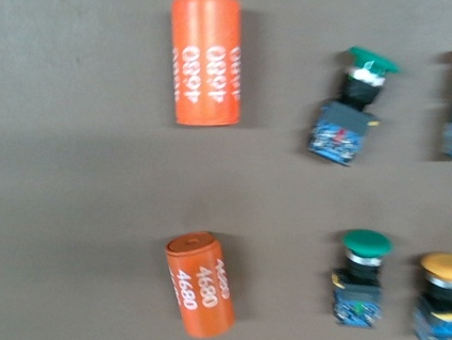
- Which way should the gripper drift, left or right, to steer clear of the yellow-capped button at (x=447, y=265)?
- Left.
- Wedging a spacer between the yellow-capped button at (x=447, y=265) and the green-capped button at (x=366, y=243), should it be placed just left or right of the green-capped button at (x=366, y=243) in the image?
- Right.
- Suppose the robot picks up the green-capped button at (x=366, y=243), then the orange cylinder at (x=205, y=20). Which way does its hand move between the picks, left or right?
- Left.
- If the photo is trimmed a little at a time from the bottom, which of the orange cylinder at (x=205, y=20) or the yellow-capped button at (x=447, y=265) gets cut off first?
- The yellow-capped button.
